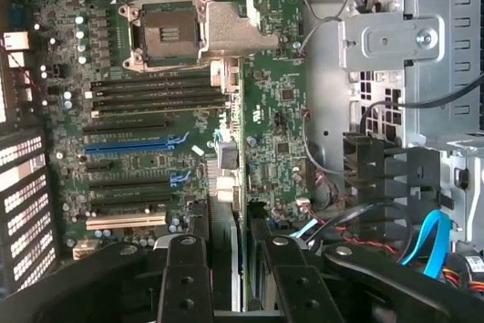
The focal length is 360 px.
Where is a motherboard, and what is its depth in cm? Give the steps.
Location: (169, 78)
Edge pixels: (40, 110), (302, 70)
Span in pixels = √((302 - 40)² + (110 - 70)²) = 265 px
Actual span ≈ 28.5 cm
Depth = focal length × actual span / span in pixels = 360 × 28.5 / 265 = 38.7 cm
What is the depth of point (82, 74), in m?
0.38
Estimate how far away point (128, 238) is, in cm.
40.0
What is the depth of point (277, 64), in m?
0.39
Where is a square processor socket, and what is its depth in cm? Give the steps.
Location: (171, 31)
Edge pixels: (144, 35), (197, 33)
Span in pixels = √((197 - 144)² + (35 - 33)²) = 53 px
Actual span ≈ 5.6 cm
Depth = focal length × actual span / span in pixels = 360 × 5.6 / 53 = 38.0 cm
